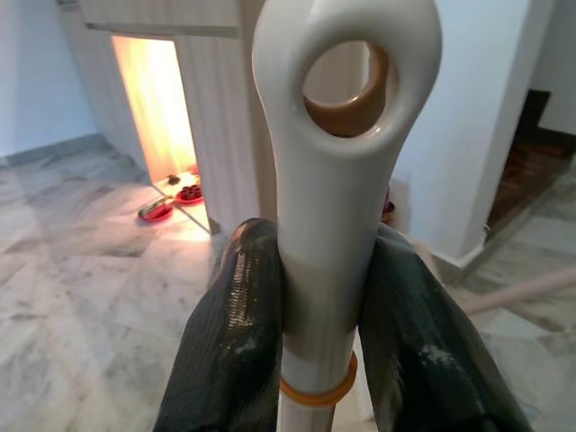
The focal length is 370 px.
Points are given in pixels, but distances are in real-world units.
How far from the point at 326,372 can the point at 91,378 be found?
42.25 inches

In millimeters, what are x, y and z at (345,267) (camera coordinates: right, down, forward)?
(11, 11, 74)

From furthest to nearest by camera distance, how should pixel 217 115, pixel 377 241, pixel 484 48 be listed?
1. pixel 217 115
2. pixel 484 48
3. pixel 377 241

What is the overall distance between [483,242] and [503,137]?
1.222ft

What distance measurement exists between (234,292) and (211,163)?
3.906 feet

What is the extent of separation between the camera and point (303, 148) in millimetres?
61

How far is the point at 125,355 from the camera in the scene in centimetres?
100.2

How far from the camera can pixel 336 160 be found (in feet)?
0.200

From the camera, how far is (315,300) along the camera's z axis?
3.14 inches

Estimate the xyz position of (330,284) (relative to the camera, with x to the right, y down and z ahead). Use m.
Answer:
(0.008, 0.015, 0.077)

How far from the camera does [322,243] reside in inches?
2.78

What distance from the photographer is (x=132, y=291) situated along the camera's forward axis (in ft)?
3.970

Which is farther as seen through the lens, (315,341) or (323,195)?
(315,341)

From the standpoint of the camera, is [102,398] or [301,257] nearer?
[301,257]

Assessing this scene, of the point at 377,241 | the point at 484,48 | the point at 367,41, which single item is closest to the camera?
the point at 367,41

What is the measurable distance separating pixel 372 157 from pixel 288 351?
0.056 metres

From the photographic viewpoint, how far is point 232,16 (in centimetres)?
83.5

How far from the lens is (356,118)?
70 millimetres

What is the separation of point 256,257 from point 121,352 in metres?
1.111

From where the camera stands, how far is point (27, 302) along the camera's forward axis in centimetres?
118.8

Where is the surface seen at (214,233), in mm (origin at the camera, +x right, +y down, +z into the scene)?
(-308, 74, 1457)

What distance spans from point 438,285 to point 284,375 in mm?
53
